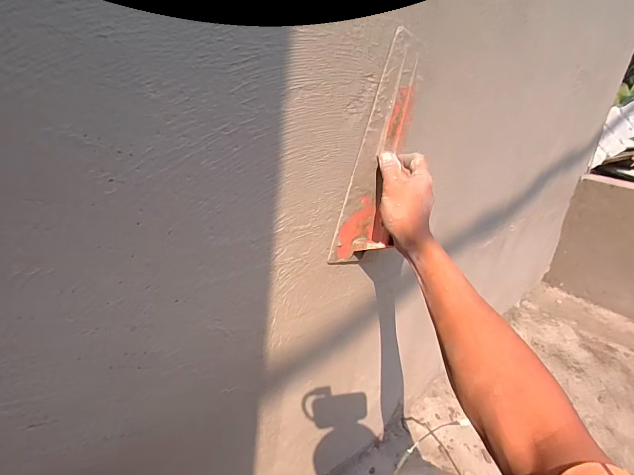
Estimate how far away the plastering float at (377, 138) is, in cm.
47.7
